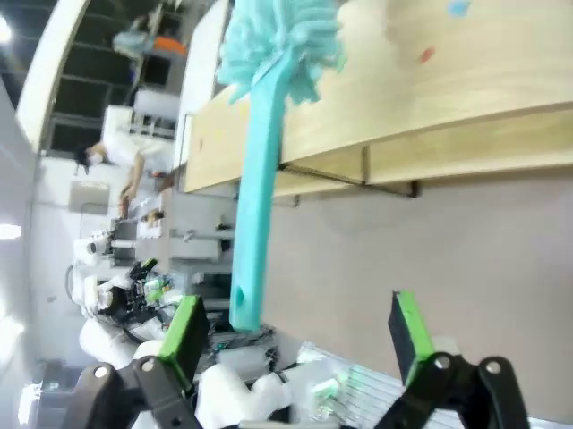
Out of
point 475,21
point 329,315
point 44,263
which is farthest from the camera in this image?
point 44,263

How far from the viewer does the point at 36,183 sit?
446.4cm

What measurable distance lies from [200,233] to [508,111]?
2.189 m

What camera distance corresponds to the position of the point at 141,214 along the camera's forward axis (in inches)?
98.34

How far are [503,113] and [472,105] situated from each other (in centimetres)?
2.8

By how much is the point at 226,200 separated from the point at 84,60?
155.91 inches

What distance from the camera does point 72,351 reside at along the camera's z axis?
15.979ft

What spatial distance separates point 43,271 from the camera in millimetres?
4583

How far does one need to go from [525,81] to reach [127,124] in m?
5.074

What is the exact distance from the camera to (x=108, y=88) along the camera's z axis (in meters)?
4.848

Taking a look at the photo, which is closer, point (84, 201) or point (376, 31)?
point (376, 31)

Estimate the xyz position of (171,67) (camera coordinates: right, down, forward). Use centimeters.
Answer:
(-217.8, -291.0, 538.7)

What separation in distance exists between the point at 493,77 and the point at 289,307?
0.855m

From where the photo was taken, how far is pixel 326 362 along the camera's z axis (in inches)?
38.80

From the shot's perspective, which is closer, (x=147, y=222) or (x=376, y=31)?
(x=376, y=31)

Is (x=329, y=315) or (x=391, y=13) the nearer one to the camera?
(x=391, y=13)

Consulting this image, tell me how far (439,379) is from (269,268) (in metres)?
0.987

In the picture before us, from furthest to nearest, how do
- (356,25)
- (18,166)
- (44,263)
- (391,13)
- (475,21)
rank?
(44,263), (18,166), (356,25), (391,13), (475,21)

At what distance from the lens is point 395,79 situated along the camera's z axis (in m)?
0.281

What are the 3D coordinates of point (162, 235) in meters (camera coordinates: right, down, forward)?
(-0.877, 0.105, 2.174)

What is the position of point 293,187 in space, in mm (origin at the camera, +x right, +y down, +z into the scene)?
(15, -74, 709)

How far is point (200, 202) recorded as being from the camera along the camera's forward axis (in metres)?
4.112

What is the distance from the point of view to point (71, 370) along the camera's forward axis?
4838mm
